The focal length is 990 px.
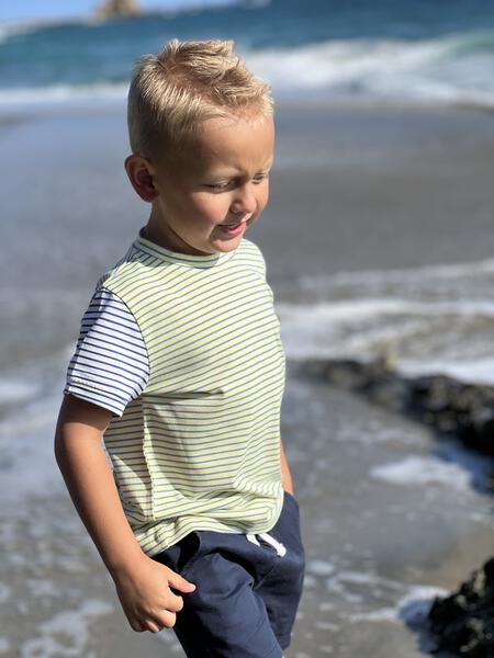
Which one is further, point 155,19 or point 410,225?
point 155,19

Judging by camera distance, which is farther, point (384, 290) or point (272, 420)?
point (384, 290)

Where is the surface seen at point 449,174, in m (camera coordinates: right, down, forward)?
(1.87, -1.42, 9.12)

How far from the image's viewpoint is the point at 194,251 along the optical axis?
1.73m

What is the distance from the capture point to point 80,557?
3059 mm

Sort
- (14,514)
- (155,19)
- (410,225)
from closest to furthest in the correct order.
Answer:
(14,514) → (410,225) → (155,19)

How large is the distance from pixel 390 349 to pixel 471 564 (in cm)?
198

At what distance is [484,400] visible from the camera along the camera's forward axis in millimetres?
3953

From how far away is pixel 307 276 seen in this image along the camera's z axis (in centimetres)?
624

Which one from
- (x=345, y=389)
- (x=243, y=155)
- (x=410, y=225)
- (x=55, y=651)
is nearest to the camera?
(x=243, y=155)

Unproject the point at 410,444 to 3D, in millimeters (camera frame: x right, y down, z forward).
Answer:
(623, 443, 3785)

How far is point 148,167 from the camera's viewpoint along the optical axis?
164 centimetres

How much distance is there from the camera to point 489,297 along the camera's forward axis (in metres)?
5.57

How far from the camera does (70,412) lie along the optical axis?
161 centimetres

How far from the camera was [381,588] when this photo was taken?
2.82 m

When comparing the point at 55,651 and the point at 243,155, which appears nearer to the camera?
the point at 243,155

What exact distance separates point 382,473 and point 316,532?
1.67 ft

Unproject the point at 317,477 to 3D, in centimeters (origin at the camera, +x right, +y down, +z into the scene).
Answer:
(25, 53, 355)

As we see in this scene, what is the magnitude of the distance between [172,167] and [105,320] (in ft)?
0.90

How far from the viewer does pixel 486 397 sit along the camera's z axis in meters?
3.98

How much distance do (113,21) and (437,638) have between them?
75.0m

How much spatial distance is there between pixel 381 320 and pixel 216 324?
366 centimetres

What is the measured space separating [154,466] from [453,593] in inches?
44.6
